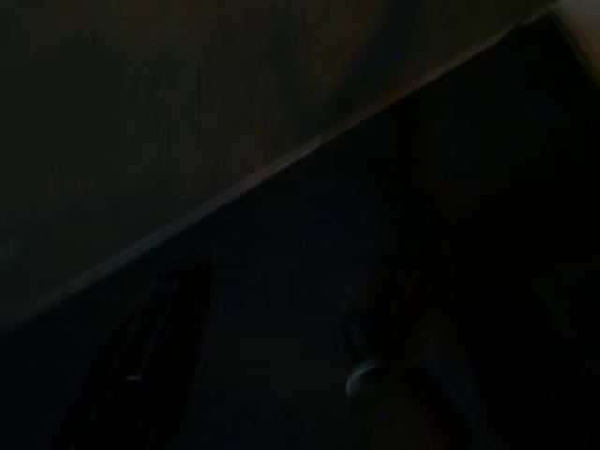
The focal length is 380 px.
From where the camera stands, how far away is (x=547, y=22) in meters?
0.728

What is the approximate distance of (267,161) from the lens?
2.371ft

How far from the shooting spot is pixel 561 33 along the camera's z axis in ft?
2.375

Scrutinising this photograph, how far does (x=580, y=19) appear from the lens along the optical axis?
2.346 feet

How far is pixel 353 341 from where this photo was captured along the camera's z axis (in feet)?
2.329

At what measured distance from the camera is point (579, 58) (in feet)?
2.353

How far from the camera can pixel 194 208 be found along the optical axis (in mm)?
727
